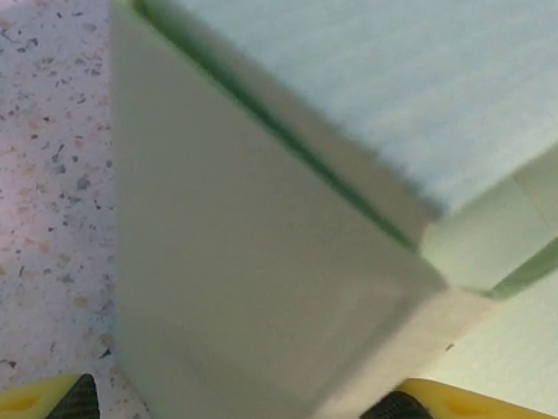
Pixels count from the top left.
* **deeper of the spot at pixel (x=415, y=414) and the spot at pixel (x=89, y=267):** The spot at pixel (x=89, y=267).
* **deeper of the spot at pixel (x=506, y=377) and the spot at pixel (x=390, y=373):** The spot at pixel (x=506, y=377).
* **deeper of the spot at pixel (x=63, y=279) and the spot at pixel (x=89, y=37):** The spot at pixel (x=89, y=37).
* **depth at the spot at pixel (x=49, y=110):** 14cm.
